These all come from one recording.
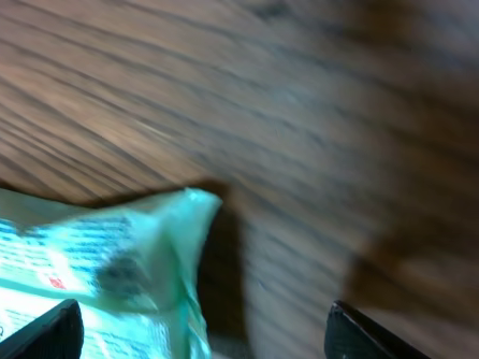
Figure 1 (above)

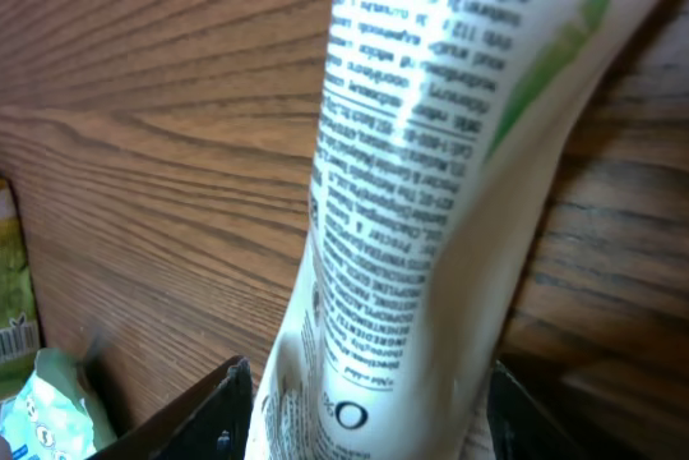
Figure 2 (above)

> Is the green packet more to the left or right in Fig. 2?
Left.
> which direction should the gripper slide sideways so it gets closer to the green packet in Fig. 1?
Left.
